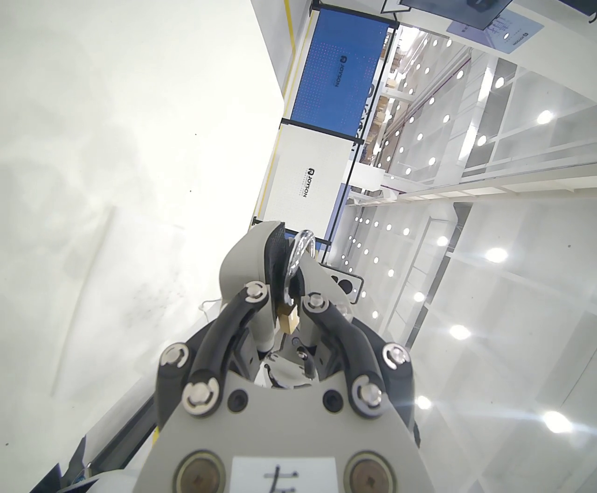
Of the point at x=318, y=211 and the point at x=122, y=213, the one with the larger depth is the point at x=318, y=211.
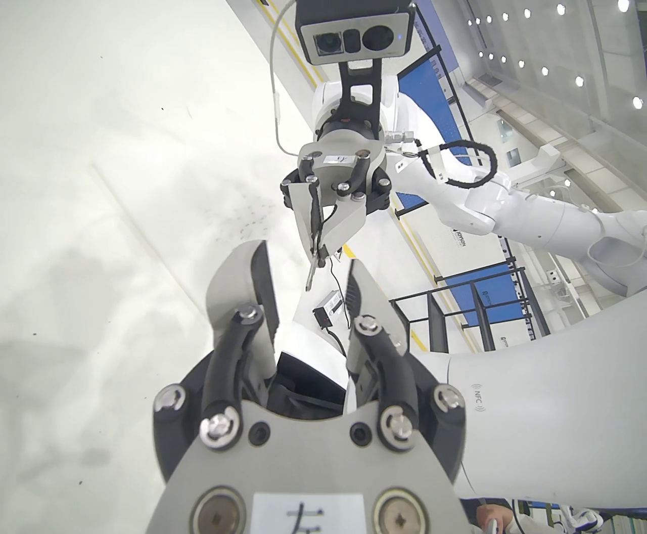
Of the point at x=553, y=298 and the point at x=313, y=181, the one with the larger depth is the point at x=553, y=298.
